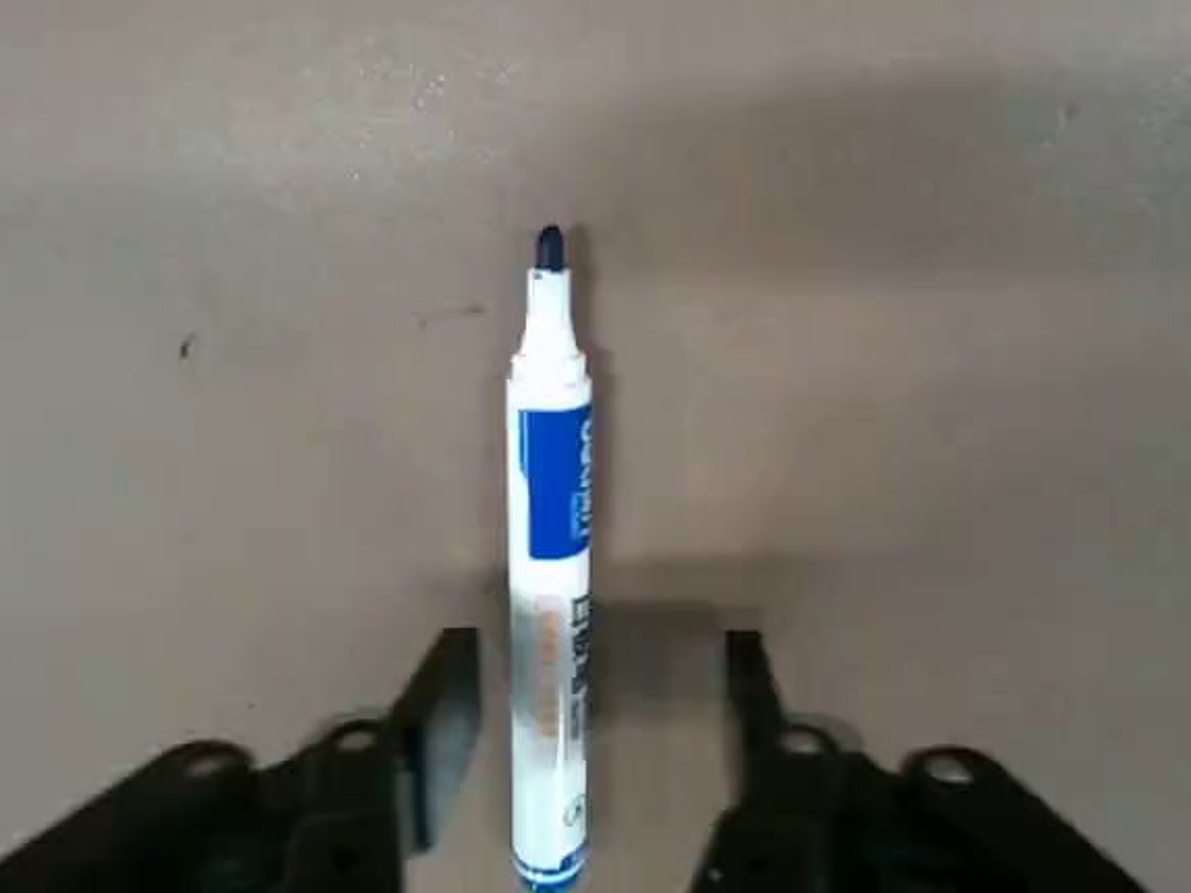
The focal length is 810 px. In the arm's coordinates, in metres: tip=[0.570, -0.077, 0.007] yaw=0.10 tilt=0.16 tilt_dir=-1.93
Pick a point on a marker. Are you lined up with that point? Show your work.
Marker: at (554, 564)
Spot straight below the gripper: (609, 643)
Gap right in the image ~ -0.007 m
Gap up in the image ~ 0.026 m
Image right, in the arm's axes = (cos(yaw), sin(yaw)) = (cos(0.10), sin(0.10)) = (0.995, 0.100)
Image up, in the arm's axes = (-sin(yaw), cos(yaw)) = (-0.100, 0.995)
Move = gap right * image right + gap up * image up = -0.007 * (0.995, 0.100) + 0.026 * (-0.100, 0.995) = (-0.010, 0.025) m
New position = tip + move = (0.570, -0.077) + (-0.010, 0.025) = (0.560, -0.052) m
Distance to move = sqrt((-0.010)**2 + 0.025**2) = 0.027 m
Lined up (within 0.02 m)? 0.027 >= 0.02, so no
